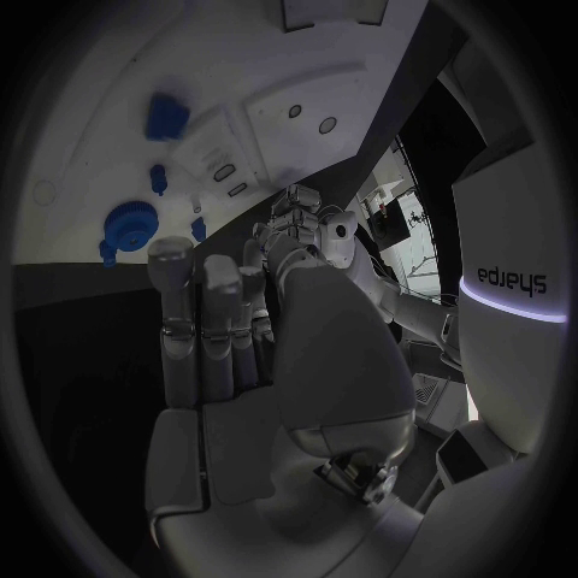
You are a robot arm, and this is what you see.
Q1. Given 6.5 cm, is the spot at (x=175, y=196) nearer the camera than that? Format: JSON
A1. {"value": false}

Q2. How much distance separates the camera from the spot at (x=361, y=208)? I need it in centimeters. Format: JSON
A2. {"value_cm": 158.1}

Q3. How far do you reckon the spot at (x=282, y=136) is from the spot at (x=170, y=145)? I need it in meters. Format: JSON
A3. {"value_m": 0.105}

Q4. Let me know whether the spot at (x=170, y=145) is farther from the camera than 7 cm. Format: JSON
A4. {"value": true}

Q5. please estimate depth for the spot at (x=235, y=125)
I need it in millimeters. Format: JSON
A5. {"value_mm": 107}

